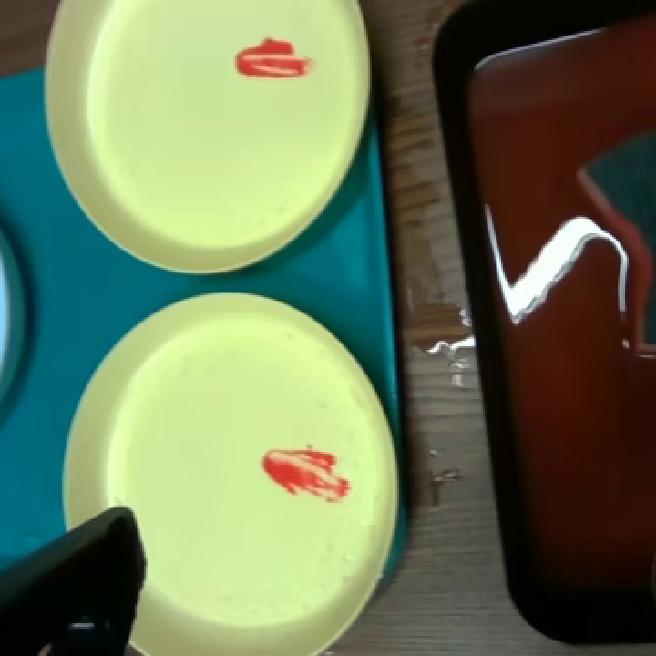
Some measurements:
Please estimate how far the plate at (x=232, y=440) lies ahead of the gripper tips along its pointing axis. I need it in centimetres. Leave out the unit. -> 18
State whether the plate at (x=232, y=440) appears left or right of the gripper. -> left
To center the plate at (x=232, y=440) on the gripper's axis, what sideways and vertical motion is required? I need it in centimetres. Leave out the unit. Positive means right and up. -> [-9, -11]
